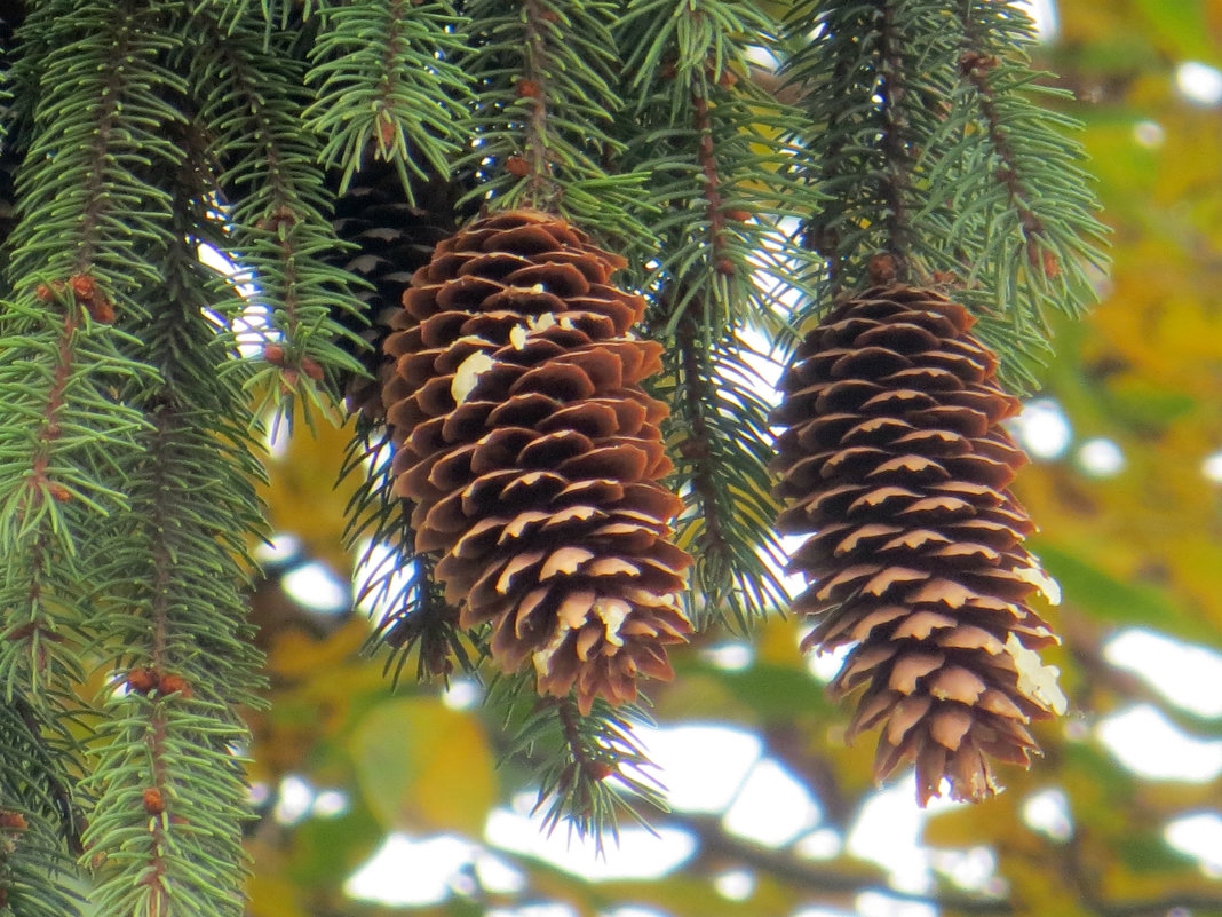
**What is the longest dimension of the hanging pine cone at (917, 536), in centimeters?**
Approx. 11.1cm

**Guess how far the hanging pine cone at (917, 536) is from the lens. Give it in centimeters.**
Approx. 41.2cm

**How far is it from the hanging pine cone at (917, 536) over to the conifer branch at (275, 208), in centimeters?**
Approx. 15.4cm

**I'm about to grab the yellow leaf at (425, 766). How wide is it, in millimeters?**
Approx. 53mm

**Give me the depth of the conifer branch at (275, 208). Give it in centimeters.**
Approx. 41.5cm

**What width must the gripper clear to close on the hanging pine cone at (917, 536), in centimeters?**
Approx. 5.1cm

